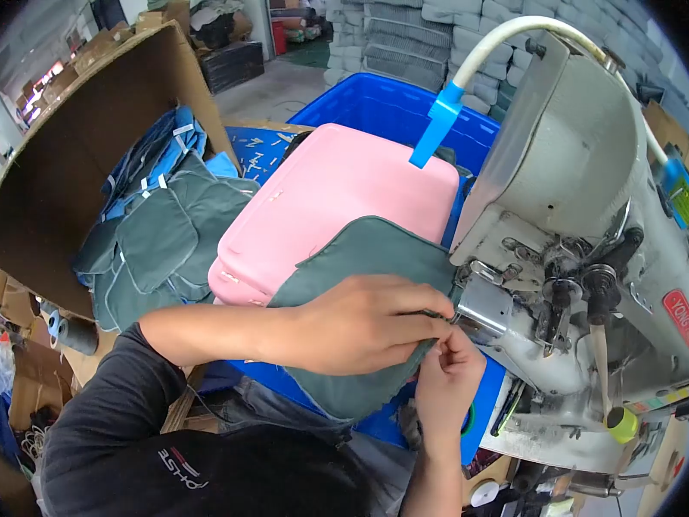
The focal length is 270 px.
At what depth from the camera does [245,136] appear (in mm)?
683

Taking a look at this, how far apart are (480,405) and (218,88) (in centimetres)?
283.6

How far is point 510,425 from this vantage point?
32.8cm

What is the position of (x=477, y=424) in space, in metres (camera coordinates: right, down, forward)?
(0.214, 0.259, 0.320)

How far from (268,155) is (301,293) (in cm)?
47.9

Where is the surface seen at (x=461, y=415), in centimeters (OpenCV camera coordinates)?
(11.9, 15.4, 21.2)

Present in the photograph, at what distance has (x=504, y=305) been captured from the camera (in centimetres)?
24.9

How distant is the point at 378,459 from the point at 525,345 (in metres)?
0.350

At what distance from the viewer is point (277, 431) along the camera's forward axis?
39.0 cm

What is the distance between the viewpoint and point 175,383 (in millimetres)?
254

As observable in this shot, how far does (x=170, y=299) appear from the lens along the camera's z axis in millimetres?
428

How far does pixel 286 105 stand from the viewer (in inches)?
74.65

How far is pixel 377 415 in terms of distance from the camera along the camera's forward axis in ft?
1.132

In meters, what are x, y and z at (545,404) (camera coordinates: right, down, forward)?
(0.296, 0.206, 0.256)

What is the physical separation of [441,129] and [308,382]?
0.265m

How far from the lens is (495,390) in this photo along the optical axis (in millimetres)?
339
